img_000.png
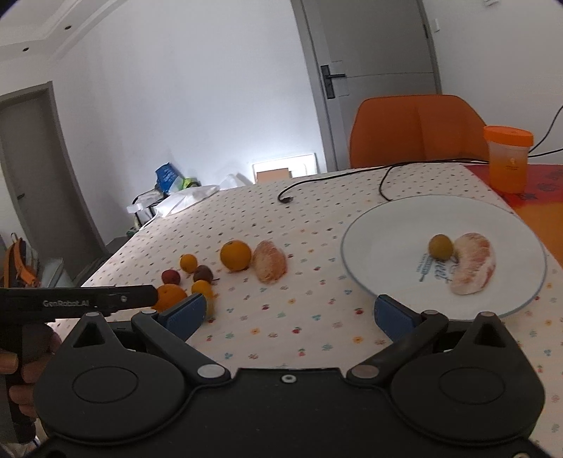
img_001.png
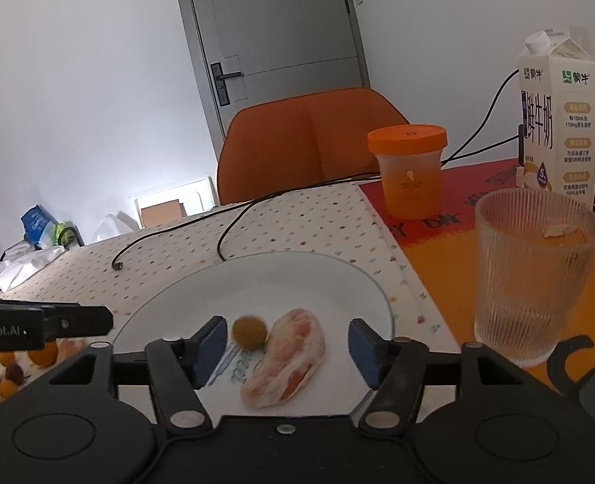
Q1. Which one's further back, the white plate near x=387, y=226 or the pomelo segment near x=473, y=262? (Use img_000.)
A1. The white plate.

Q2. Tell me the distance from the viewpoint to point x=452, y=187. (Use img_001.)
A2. Around 464 millimetres.

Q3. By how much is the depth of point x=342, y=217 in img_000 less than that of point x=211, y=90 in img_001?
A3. 1158 millimetres.

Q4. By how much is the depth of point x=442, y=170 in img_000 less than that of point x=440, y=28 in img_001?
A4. 357 millimetres.

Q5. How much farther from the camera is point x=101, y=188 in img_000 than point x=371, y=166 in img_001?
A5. 1418 millimetres.

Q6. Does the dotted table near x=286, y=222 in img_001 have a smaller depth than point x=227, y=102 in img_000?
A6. Yes.

